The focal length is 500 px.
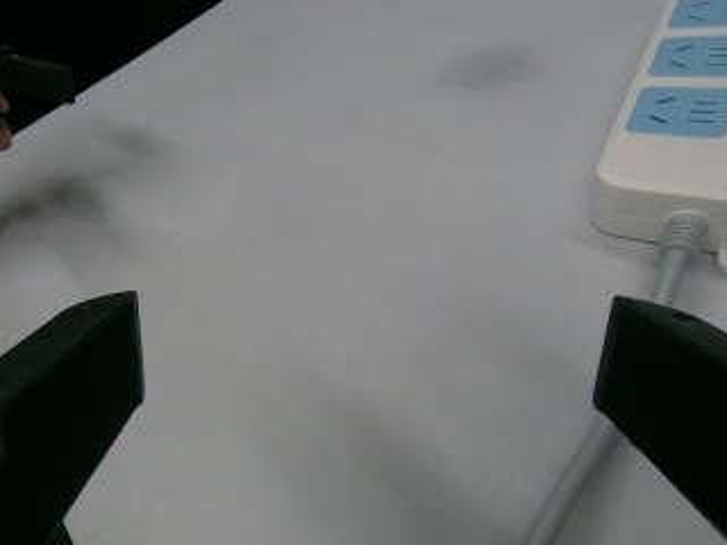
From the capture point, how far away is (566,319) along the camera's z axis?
0.652ft

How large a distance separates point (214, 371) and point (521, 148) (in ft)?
0.636

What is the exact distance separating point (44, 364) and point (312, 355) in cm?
15.7

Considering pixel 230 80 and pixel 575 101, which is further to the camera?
pixel 230 80

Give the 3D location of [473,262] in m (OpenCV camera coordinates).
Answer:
(0.049, -0.005, 0.228)

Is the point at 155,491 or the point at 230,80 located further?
the point at 230,80

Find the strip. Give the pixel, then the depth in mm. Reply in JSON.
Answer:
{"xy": [719, 107], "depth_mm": 212}

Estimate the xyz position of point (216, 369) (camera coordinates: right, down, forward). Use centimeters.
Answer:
(-6.8, 4.5, 22.5)

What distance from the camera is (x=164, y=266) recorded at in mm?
284

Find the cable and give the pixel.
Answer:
(596, 448)

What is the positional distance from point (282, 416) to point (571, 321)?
12.0cm

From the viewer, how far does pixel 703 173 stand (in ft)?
0.633

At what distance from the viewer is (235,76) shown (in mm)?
432

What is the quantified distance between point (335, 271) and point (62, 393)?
18.5 cm

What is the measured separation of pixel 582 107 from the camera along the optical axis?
278mm

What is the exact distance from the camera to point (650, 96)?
22.7cm

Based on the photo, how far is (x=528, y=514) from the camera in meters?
0.159

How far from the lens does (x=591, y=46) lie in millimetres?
314

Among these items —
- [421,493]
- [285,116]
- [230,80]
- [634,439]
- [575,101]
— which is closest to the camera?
[634,439]
